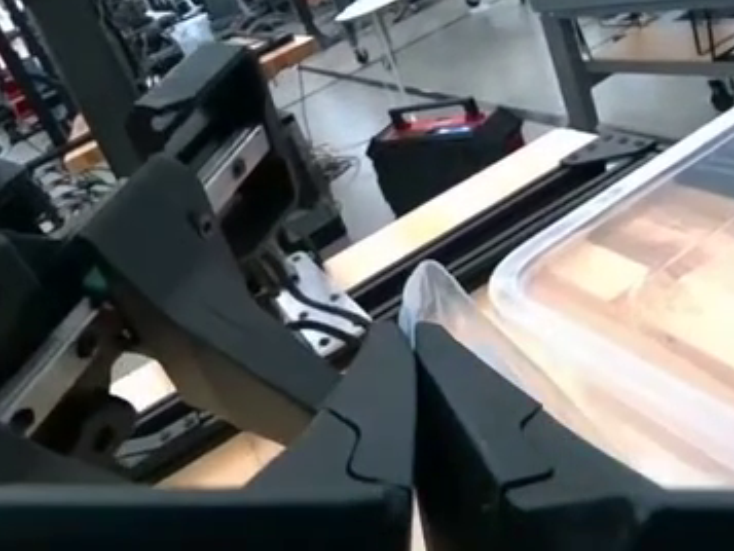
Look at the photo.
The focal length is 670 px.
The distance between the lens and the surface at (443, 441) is 82 millimetres.
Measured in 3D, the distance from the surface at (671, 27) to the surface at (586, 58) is 238 millimetres.
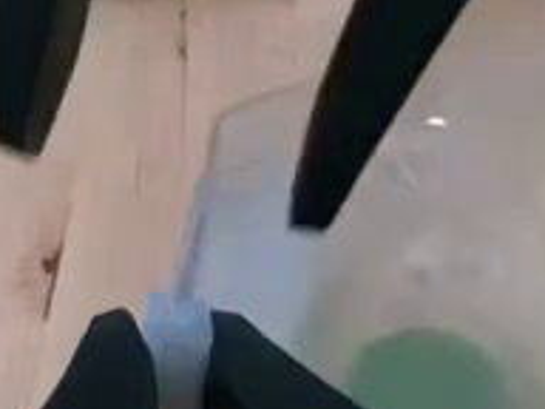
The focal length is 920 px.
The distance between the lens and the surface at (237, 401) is 82 millimetres.
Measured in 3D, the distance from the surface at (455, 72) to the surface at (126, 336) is 308 millimetres.
